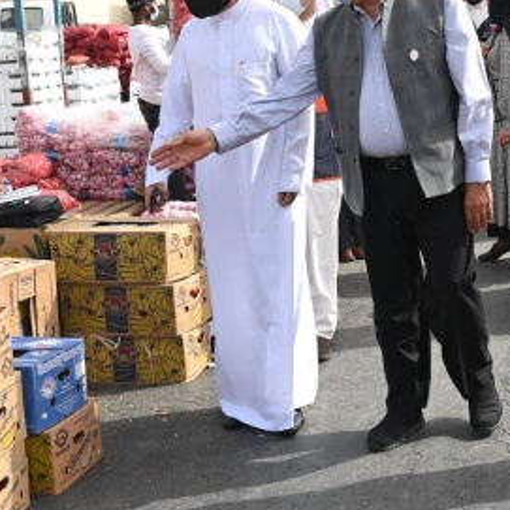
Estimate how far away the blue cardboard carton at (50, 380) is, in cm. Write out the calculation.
Edges: (38, 337), (38, 435)
Actual span ≈ 39.4 cm
Apparent span = 435 − 337 = 98 px
Focal length ≈ 1340 px
Depth = focal length × actual span ÷ apparent span = 1340 × 39.4 ÷ 98 = 538.7 cm
